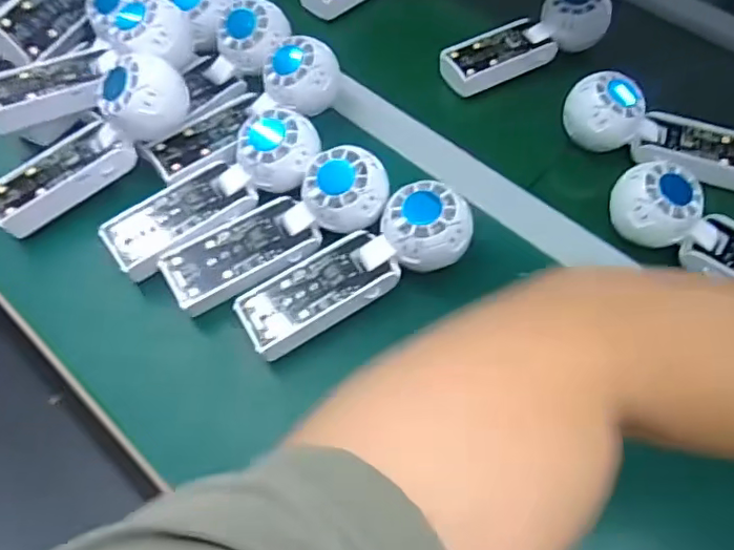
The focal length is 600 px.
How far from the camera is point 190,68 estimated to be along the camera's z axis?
527 mm

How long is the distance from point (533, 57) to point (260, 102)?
0.26m

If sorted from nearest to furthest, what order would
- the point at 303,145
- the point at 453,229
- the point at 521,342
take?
the point at 521,342
the point at 453,229
the point at 303,145

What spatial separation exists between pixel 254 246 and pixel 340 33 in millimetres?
296

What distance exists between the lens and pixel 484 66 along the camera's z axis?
0.54 meters

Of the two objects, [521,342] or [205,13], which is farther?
[205,13]

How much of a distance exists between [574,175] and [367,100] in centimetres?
20.2

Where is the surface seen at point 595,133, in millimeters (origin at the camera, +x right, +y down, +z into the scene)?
(188, -116, 478)

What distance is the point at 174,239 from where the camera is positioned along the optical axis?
1.440 feet

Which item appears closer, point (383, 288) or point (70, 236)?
point (383, 288)

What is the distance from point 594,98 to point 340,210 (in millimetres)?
229

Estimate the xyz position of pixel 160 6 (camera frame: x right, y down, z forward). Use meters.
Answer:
(-0.162, -0.212, 0.472)

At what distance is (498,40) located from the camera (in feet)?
1.80

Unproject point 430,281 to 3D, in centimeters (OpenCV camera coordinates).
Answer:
(4.7, 0.5, 43.7)

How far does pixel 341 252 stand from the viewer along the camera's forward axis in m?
0.42

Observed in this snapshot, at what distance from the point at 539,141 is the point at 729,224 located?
0.20 metres

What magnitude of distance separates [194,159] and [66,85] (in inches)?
4.73

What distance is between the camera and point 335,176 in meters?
0.43

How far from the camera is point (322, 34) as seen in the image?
24.14 inches

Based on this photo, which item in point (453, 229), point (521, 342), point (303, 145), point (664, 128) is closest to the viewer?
point (521, 342)

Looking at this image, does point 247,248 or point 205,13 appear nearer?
point 247,248

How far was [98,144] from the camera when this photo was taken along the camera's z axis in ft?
1.55

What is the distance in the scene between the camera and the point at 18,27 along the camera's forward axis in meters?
0.51
